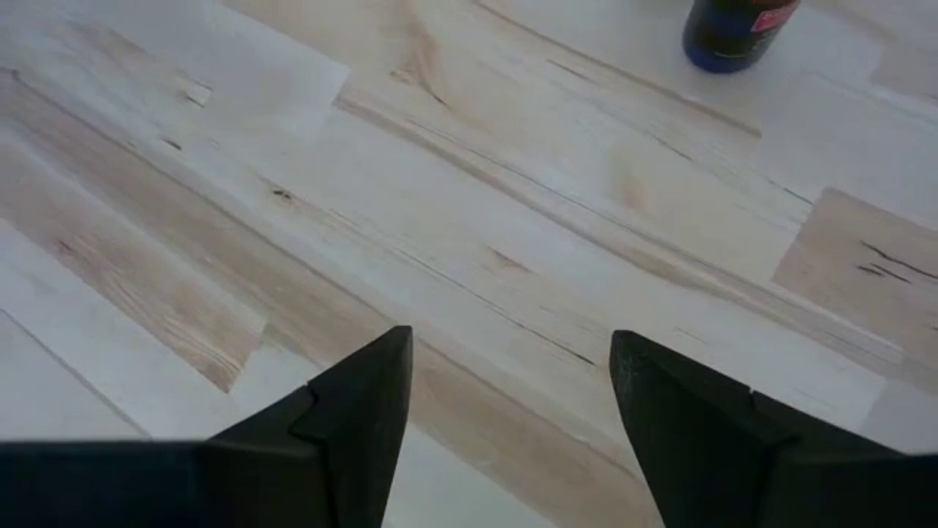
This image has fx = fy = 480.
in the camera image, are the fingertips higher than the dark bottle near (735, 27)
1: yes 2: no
2
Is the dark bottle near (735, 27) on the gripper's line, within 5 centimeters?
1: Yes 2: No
2
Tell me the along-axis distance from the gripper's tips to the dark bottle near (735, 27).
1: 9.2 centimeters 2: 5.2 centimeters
1
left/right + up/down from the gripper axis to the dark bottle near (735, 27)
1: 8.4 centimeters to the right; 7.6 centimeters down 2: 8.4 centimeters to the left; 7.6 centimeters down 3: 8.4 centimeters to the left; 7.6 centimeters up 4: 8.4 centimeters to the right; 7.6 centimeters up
4
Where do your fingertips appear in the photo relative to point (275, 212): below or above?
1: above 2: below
2
